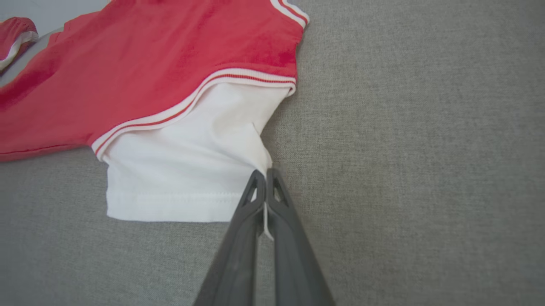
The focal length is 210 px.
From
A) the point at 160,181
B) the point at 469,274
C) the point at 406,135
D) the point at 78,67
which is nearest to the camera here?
the point at 469,274

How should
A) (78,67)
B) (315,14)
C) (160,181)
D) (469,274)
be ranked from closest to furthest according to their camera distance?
(469,274) < (160,181) < (315,14) < (78,67)

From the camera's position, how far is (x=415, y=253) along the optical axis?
95 mm

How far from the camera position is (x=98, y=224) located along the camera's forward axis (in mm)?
148

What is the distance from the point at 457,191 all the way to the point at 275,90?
4.44 inches

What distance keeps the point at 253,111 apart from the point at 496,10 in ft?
0.62

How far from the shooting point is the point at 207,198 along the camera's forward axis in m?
0.13

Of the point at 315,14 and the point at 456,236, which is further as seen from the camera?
the point at 315,14

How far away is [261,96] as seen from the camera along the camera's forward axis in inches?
5.30

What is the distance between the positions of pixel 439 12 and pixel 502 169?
12.1 centimetres

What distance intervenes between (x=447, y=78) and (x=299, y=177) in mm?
107

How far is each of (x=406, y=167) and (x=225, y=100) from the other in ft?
0.37

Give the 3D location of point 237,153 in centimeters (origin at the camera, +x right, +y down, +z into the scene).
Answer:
(-1.9, 0.1, 11.8)

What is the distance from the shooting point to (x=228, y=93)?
0.14m

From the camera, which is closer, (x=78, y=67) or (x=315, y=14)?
(x=315, y=14)

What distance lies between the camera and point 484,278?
85mm

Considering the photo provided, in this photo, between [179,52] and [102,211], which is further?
[179,52]

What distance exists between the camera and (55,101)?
21.5cm

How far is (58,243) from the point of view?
15.5 cm

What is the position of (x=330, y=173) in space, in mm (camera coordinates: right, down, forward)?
(33, 12, 117)

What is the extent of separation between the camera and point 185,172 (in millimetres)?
135

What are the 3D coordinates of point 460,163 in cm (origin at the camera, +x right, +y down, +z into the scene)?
(9.6, 0.6, 10.3)

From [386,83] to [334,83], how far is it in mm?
31
